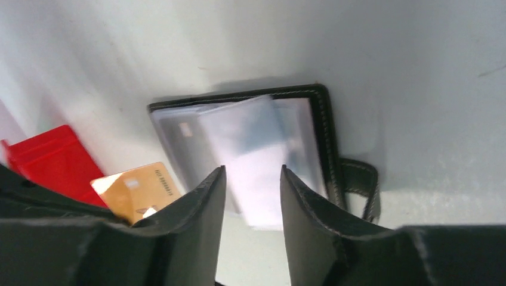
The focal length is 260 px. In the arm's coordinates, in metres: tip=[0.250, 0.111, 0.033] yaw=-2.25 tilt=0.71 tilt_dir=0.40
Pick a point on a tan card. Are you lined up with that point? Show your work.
Tan card: pixel (138, 190)
Going straight down, the gripper lands at: (259, 166)
Gap right in the image: about -0.080 m
Gap up in the image: about -0.035 m
Image right, in the arm's axes = (cos(yaw), sin(yaw)) = (cos(-2.25), sin(-2.25)) = (-0.628, -0.778)
Image up, in the arm's axes = (-sin(yaw), cos(yaw)) = (0.778, -0.628)
Move = gap right * image right + gap up * image up = -0.080 * (-0.628, -0.778) + (-0.035) * (0.778, -0.628) = (0.023, 0.084) m
Target = tip + move = (0.250, 0.111) + (0.023, 0.084) = (0.273, 0.195) m
Distance to move = sqrt(0.023^2 + 0.084^2) = 0.087 m
Lined up (within 0.02 m)? 0.087 >= 0.02, so no
